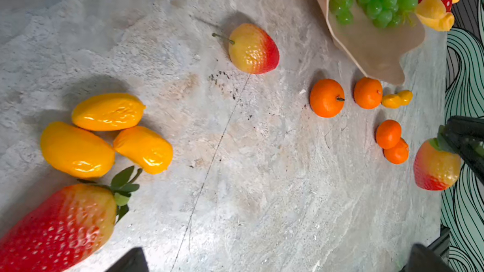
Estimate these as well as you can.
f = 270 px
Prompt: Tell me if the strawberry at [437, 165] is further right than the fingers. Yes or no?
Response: Yes.

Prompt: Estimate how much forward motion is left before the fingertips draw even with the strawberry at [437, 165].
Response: 11.7 cm or so.

